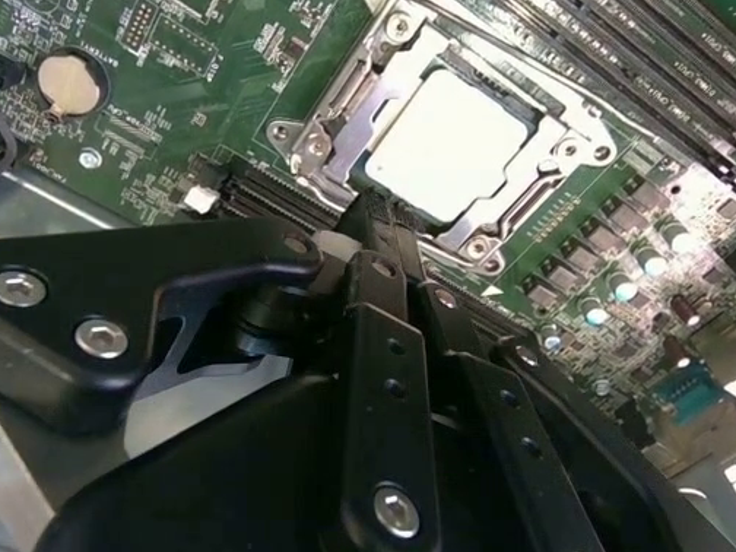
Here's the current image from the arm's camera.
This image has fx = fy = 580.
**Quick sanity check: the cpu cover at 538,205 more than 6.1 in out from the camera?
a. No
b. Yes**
b

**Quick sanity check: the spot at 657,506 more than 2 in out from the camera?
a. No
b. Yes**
b

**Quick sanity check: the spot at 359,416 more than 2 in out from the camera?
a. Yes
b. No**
a

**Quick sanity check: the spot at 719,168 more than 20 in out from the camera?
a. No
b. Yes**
a

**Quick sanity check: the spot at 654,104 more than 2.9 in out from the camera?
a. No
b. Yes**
b

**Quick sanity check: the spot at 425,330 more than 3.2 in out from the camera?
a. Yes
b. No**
a

